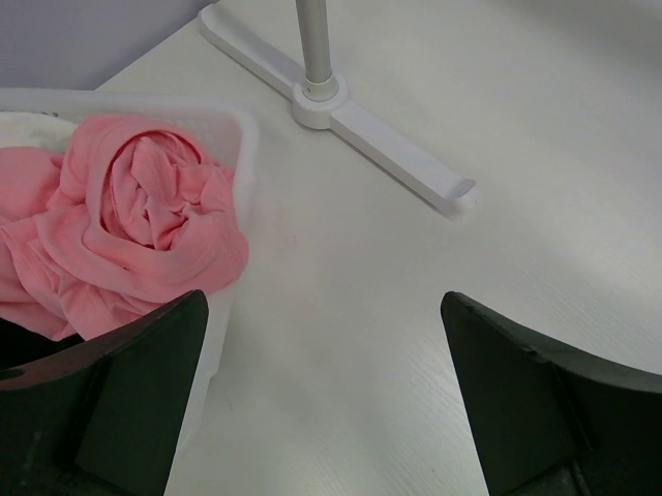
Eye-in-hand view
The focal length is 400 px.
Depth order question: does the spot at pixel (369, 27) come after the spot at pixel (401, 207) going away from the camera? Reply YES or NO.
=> YES
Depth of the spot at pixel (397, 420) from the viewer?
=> 31.8 centimeters
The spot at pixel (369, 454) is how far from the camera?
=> 31.2 centimeters
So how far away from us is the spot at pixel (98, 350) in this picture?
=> 8.9 centimeters
